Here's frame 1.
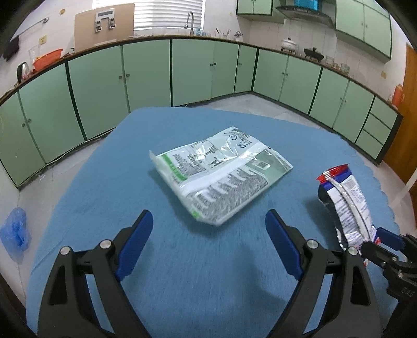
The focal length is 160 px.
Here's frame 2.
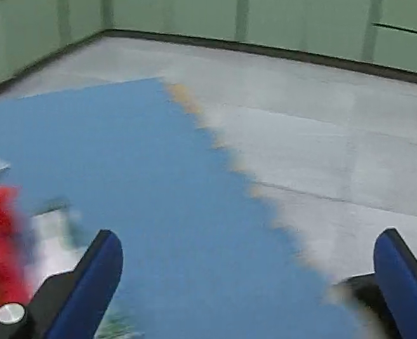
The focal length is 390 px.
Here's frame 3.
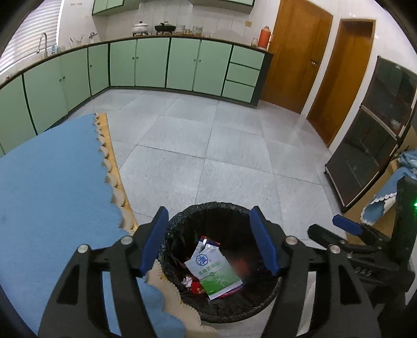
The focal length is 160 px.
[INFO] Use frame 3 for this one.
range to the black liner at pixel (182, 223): 397 mm
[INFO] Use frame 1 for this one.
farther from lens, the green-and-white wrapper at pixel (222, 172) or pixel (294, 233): the green-and-white wrapper at pixel (222, 172)
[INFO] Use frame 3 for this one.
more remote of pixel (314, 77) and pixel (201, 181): pixel (314, 77)
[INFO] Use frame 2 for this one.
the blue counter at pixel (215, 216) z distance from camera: 291 mm
